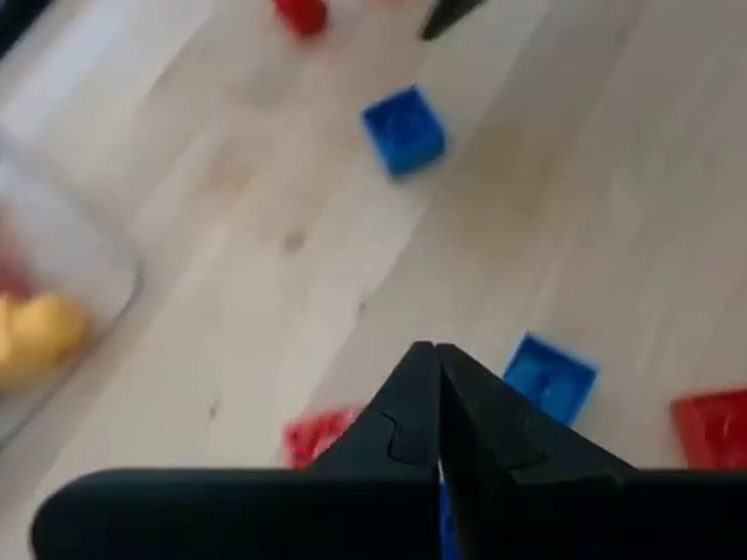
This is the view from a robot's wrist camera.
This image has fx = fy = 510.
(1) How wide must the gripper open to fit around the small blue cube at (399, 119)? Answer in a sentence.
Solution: A grasp on the small blue cube at (399, 119) requires a jaw opening of about 0.033 m.
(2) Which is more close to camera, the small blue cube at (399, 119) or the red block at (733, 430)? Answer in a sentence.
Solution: In the comparison between the small blue cube at (399, 119) and the red block at (733, 430), the closer to the camera is the red block.
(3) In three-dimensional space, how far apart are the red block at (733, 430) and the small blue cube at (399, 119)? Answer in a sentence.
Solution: The small blue cube at (399, 119) lies at a distance from the red block at (733, 430) of about 0.193 m.
